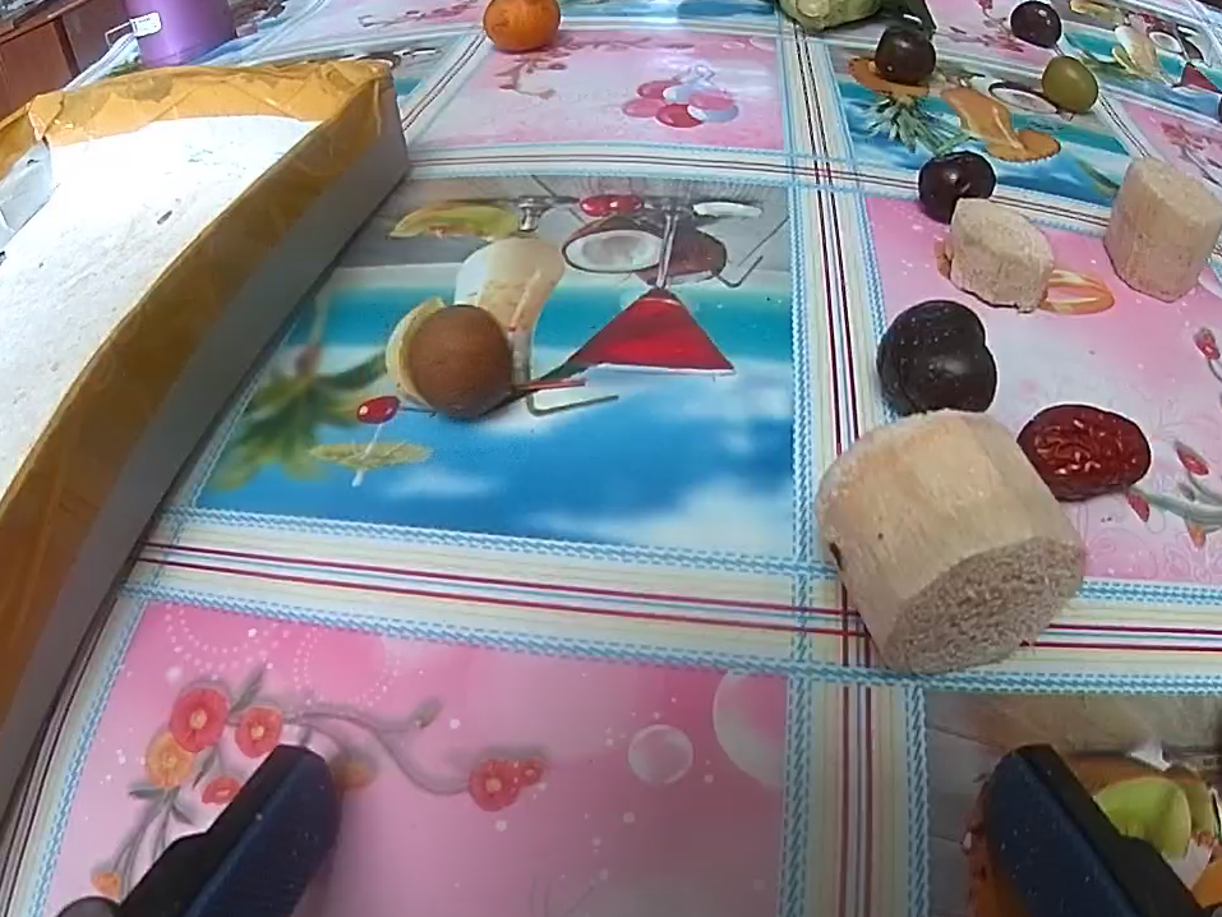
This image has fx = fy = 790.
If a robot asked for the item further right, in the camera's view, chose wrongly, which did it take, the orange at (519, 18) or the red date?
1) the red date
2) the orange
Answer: 2)
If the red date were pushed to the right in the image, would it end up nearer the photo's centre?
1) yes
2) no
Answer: 2)
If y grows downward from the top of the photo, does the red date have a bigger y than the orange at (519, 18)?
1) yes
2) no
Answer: 1)
